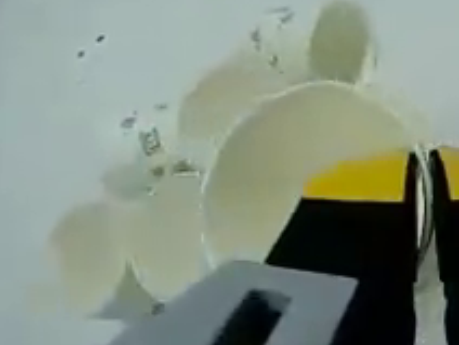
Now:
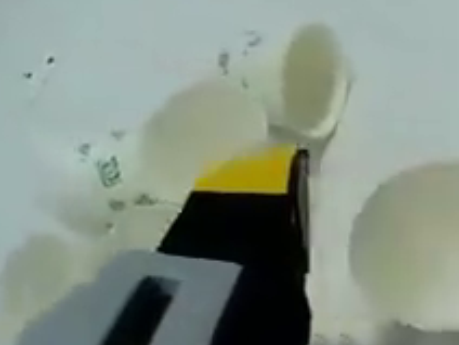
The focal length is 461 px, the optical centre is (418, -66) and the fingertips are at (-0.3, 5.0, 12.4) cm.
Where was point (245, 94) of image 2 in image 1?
[275, 68]
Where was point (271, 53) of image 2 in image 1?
[301, 28]
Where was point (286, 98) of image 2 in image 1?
[313, 72]
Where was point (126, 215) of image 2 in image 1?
[165, 181]
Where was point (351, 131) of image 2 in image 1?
[376, 102]
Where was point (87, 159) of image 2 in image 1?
[131, 131]
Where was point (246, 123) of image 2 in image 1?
[275, 97]
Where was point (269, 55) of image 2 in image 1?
[299, 30]
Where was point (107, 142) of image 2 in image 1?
[150, 114]
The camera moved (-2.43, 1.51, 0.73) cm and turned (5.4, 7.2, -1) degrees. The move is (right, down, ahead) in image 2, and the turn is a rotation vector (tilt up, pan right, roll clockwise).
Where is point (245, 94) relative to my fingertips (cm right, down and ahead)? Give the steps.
Match in image 1: (275, 68)
Lens distortion: too large to triangulate
Estimated depth ≈ 21.3 cm
Right of the camera ≈ -8.8 cm
Down from the camera ≈ 8.1 cm
Offset = (right, down, depth) - fingertips = (-8.8, 8.1, 21.3) - (-0.3, 5.0, 12.4) = (-8.5, 3.1, 8.9) cm
Is that point where the fingertips would close? no
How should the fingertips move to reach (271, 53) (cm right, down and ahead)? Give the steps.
Match in image 1: (301, 28)
Lens distortion: too large to triangulate
Estimated depth ≈ 25.4 cm
Right of the camera ≈ -8.6 cm
Down from the camera ≈ 7.0 cm
Offset = (right, down, depth) - fingertips = (-8.6, 7.0, 25.4) - (-0.3, 5.0, 12.4) = (-8.3, 2.0, 13.0) cm
Is that point where the fingertips would close? no
